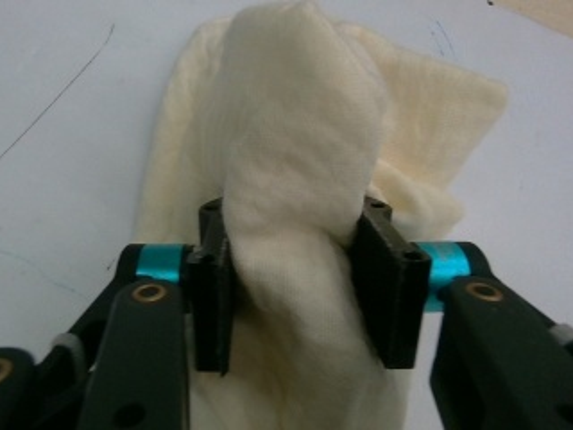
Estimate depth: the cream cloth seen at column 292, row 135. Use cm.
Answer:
8.8 centimeters
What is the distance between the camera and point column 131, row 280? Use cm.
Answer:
7.4 centimeters
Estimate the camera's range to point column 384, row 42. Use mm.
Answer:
153 millimeters
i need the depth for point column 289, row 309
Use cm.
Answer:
8.4 centimeters
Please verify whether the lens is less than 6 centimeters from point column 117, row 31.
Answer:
No
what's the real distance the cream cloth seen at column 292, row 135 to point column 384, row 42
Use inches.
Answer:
3.5 inches
